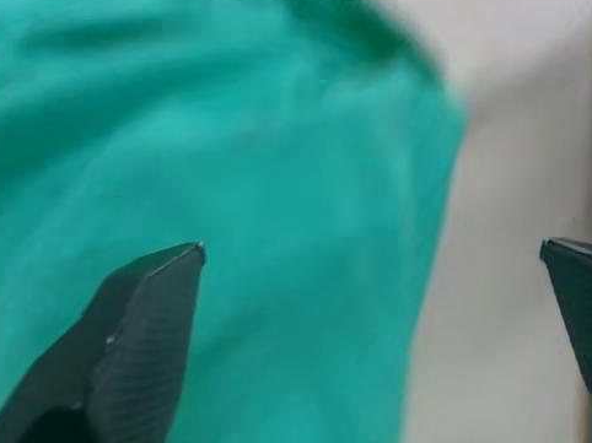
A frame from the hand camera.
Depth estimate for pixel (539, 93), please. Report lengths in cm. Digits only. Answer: 20.8
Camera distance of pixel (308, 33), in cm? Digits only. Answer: 20.4
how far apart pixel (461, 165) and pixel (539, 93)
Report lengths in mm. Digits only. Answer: 60
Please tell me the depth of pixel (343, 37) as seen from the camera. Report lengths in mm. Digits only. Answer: 205
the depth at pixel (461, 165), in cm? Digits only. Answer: 18.6
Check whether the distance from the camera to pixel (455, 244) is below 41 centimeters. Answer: yes
